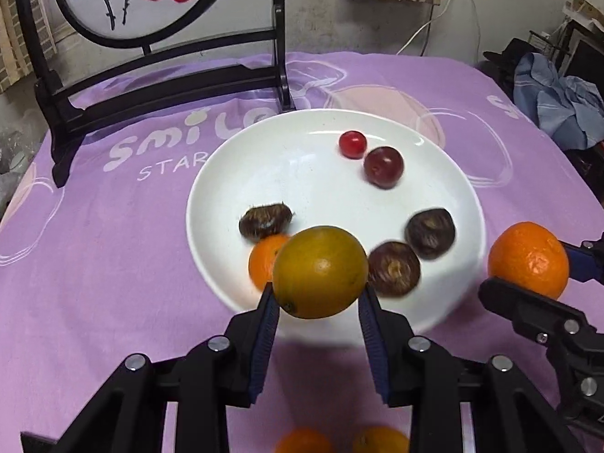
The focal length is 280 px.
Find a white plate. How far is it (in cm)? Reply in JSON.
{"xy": [287, 159], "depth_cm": 28.4}
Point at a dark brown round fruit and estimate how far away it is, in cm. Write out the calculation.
Pixel: (394, 272)
Edge pixels: (394, 241), (394, 297)
Size in the image = 297 - 241 = 56 px
True size: about 4.0 cm
Depth = focal length * true size / size in the image = 280 * 4.0 / 56 = 20.0 cm
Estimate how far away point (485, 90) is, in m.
0.416
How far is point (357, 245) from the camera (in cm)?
11.1
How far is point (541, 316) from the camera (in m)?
0.081
